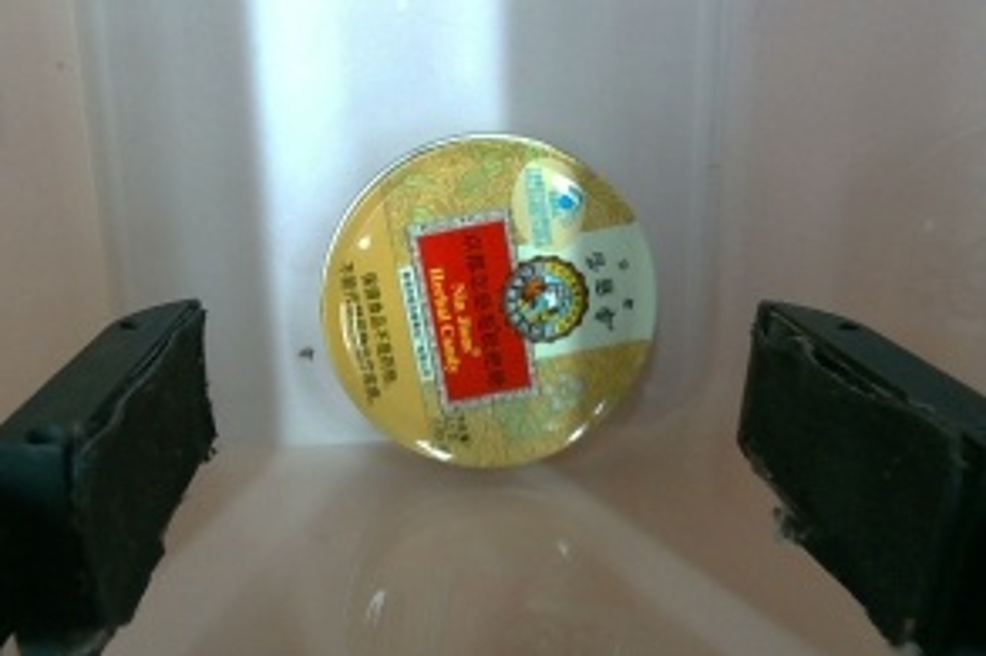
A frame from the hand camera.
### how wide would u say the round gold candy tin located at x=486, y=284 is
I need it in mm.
68 millimeters.

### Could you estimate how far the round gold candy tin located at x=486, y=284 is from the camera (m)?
0.148 meters.

